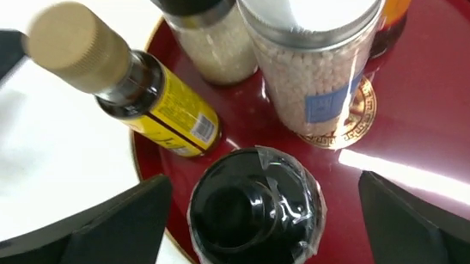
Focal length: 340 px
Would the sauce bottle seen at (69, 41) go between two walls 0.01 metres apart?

no

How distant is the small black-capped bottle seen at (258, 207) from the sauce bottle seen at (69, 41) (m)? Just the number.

0.092

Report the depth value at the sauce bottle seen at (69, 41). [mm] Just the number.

122

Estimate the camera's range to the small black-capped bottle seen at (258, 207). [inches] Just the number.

4.9

